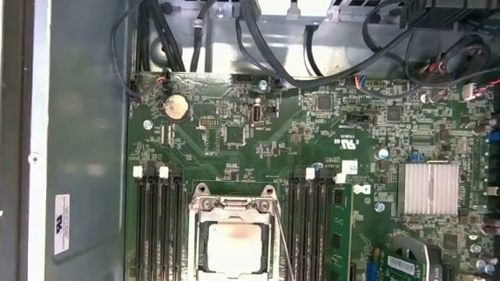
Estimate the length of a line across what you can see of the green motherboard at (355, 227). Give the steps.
True span ≈ 30.7 cm
Edge pixels: (127, 213), (492, 236)
Span in the image = √((492 - 127)² + (236 - 213)²) = 366 px
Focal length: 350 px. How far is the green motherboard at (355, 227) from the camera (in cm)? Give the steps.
Distance = focal length × true span / span in the image = 350 × 30.7 / 366 = 29.4 cm
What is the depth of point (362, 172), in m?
0.287
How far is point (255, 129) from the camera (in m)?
0.287
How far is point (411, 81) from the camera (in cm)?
28.6
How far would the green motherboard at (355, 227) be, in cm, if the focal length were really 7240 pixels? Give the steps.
Distance = focal length × true span / span in the image = 7240 × 30.7 / 366 = 607.3 cm
